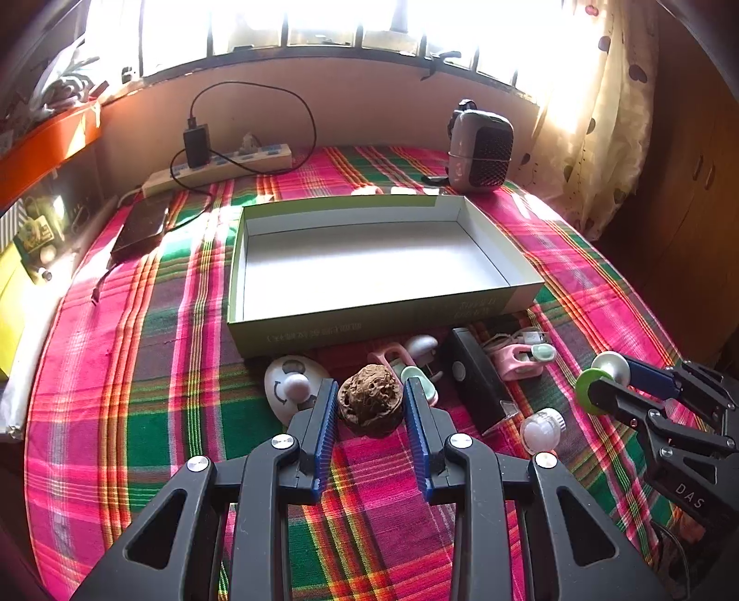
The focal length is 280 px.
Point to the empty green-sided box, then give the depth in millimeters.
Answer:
(370, 319), 177 millimeters

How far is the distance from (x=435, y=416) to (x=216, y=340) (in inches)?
6.27

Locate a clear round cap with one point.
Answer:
(542,430)

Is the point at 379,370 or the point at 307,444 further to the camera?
the point at 379,370

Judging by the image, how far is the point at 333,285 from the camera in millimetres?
225

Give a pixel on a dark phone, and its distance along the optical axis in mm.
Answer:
(143, 227), 250 mm

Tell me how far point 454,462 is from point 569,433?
0.151m

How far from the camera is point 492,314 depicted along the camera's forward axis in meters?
0.215

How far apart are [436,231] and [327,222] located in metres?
0.118

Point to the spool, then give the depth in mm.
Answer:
[603, 377], 120 mm

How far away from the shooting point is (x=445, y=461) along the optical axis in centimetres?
7.3

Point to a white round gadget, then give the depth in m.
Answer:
[289, 382], 0.140 m

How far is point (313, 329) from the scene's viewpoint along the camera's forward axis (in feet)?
0.560

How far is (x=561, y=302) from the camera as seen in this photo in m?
0.248

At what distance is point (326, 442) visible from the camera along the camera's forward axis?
0.085 metres

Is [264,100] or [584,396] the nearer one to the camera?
[584,396]

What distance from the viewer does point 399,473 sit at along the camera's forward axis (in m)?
0.138

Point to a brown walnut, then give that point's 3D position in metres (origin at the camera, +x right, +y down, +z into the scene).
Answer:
(370, 400), at (0.000, 0.032, 0.104)

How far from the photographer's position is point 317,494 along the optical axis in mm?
65

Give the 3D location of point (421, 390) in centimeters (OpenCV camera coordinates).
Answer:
(2.1, 3.0, 10.8)

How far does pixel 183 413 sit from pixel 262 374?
0.060 meters

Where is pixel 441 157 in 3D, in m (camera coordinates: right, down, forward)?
(0.154, -0.335, 0.530)

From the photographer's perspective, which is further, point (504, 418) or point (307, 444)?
point (504, 418)
